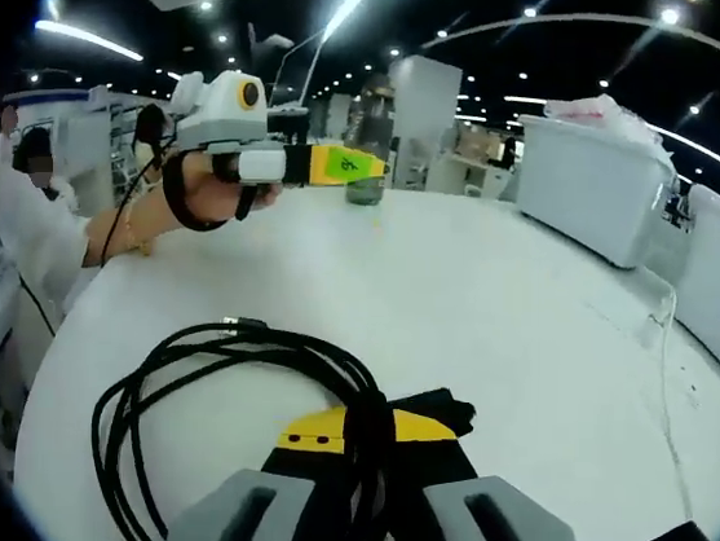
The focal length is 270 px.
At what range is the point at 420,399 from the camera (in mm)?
135

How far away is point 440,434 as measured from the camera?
80mm

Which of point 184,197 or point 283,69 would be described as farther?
point 283,69

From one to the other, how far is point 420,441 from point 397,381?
3.09 inches

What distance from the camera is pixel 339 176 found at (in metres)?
0.17

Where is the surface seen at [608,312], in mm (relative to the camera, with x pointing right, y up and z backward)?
(319, -52, -241)

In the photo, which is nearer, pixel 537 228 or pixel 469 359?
pixel 469 359

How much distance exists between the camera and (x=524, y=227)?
535 mm

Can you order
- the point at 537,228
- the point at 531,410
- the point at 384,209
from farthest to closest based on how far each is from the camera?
the point at 537,228, the point at 384,209, the point at 531,410

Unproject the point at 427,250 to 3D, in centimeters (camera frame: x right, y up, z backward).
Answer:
(8.4, 2.6, -33.6)

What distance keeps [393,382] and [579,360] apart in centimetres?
16.9

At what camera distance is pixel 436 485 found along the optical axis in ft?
0.17

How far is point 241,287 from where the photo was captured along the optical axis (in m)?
0.22

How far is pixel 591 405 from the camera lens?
4.94 inches

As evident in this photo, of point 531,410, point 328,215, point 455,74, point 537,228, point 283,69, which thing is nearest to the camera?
point 531,410

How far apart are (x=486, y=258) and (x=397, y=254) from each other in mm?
128

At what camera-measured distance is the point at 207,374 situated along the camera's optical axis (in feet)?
0.45

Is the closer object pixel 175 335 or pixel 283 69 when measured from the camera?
pixel 175 335

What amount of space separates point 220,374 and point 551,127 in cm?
76.1

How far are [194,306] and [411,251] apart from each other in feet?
0.81

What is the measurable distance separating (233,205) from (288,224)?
0.494ft

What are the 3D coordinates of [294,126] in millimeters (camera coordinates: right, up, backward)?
(-200, 427, -715)

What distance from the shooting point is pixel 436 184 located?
3721 millimetres
